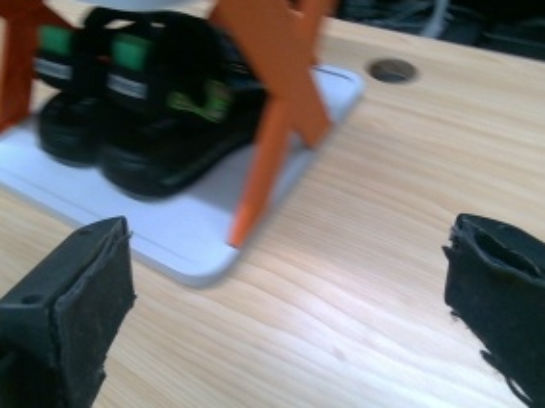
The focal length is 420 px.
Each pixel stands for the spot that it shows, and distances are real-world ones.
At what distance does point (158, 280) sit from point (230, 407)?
0.09m

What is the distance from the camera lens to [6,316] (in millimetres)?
59

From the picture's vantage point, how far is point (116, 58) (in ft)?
0.86

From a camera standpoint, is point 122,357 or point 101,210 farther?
point 101,210

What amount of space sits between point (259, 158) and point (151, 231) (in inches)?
3.38

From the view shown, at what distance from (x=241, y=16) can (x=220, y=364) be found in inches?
6.76

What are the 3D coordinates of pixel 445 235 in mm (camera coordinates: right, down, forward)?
(112, 21, 277)

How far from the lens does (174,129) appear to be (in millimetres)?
292

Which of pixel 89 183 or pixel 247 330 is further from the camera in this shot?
pixel 89 183

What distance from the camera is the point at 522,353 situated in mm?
74

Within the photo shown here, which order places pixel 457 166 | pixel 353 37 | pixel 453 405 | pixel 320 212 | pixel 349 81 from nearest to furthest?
pixel 453 405
pixel 320 212
pixel 457 166
pixel 349 81
pixel 353 37

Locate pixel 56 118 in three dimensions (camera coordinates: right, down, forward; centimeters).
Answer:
(-16.2, -6.4, 30.6)

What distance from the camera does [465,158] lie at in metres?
0.33

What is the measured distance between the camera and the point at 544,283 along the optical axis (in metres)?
0.07

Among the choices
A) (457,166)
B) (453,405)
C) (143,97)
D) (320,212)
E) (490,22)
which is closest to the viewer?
(453,405)

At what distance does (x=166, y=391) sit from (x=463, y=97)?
346mm

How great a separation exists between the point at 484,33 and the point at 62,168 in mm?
2010

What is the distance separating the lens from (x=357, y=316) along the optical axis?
0.781 feet

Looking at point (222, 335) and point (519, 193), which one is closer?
point (222, 335)

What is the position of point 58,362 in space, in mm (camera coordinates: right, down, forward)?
(-33, 24, 62)

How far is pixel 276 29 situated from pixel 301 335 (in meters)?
0.16

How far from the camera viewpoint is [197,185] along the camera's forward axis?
0.29 meters

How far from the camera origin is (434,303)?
0.800ft
